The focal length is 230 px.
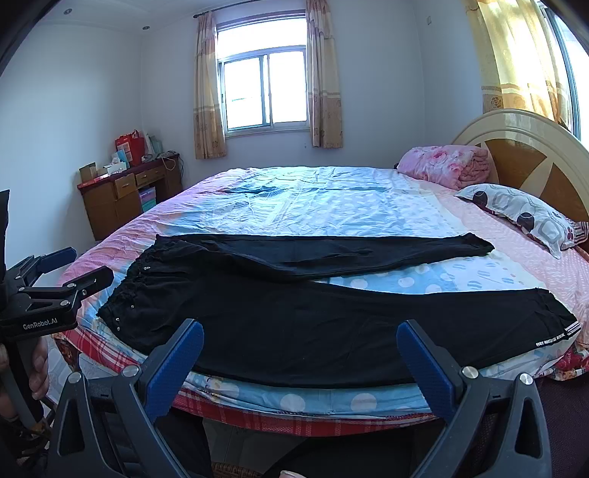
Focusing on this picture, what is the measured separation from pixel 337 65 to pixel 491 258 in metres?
2.347

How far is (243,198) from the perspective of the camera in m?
0.966

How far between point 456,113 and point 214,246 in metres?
2.042

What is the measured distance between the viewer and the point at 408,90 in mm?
1927

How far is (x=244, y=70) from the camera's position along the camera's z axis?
7.012ft

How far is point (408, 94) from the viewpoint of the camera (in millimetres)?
1946

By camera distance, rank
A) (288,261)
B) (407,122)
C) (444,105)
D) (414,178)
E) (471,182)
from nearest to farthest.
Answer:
(288,261) < (471,182) < (414,178) < (444,105) < (407,122)

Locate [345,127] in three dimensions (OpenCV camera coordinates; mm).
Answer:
(523, -1176, 2219)

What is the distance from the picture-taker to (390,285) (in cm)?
39.6

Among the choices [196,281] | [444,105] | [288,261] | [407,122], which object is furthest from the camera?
[407,122]

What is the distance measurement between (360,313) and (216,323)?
228 millimetres

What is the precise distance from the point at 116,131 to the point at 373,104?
2.887 metres

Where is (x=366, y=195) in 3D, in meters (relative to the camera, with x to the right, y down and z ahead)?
(0.294, -0.181, 0.913)

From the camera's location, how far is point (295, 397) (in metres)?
0.246

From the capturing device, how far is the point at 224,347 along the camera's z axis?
310 millimetres

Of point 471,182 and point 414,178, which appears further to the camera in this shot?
point 414,178

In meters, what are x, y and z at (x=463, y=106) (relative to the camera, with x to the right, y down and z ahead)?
(1.308, -1.075, 1.254)

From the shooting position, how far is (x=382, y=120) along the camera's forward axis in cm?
212.1

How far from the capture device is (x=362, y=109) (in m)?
2.109

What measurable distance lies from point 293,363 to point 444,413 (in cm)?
25.7

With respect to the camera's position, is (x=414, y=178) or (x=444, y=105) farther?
(x=444, y=105)

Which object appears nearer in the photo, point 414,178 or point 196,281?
point 196,281

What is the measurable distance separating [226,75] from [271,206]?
2362 mm
